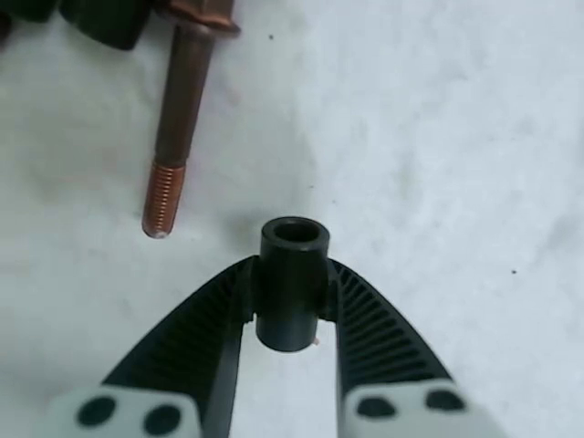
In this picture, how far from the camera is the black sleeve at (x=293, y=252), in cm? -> 11.2 cm.
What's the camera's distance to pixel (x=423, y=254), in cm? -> 14.5 cm.
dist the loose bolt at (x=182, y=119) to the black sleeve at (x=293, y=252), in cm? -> 4.8 cm.
